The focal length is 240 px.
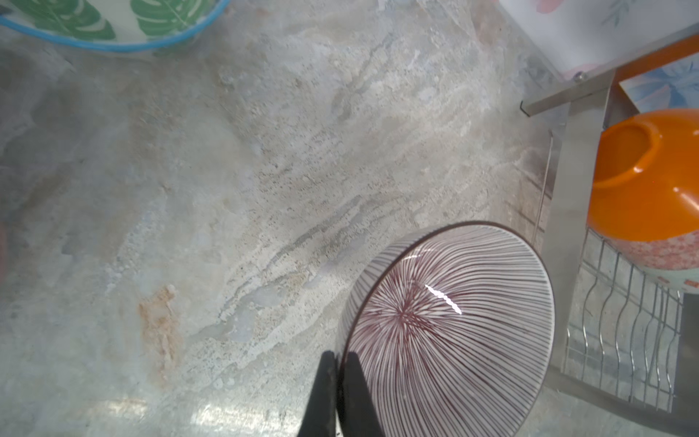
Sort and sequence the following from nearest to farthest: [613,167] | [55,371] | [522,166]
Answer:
[55,371], [613,167], [522,166]

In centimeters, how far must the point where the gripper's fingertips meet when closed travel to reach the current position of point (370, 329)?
4.7

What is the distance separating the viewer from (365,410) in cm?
6.5

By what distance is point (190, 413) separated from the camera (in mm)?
156

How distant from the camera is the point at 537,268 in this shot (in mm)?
119

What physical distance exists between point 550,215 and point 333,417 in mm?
272

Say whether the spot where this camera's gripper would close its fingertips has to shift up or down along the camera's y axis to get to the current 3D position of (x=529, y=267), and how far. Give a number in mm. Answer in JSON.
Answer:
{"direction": "up", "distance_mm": 31}

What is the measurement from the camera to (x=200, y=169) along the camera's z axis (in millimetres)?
161

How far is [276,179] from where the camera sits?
17.9 centimetres

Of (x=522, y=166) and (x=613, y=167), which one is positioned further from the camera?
(x=522, y=166)

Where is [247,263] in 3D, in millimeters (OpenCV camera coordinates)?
(-67, 26, 171)

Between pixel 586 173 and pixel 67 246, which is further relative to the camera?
pixel 586 173

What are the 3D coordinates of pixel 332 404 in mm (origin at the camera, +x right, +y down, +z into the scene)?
(-3, 47, 67)

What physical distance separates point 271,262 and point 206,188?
63mm

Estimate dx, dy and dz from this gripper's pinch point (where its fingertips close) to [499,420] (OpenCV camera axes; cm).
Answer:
(7.9, 4.2, 2.9)

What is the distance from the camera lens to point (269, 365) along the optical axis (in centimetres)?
17.5

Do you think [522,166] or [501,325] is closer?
[501,325]

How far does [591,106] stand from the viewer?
24.0 centimetres

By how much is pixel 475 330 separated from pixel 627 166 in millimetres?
199

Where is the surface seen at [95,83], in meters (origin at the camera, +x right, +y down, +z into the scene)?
(-0.143, -0.076, 0.141)

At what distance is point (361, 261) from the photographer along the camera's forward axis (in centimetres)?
20.5

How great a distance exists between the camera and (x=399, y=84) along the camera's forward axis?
0.737 feet

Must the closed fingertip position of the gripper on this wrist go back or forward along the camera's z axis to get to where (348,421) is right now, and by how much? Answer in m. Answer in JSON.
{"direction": "back", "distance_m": 0.032}

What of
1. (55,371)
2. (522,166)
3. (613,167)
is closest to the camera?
(55,371)

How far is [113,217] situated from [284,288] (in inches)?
4.30

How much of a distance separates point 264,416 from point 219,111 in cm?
20.1

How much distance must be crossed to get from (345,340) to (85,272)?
155 millimetres
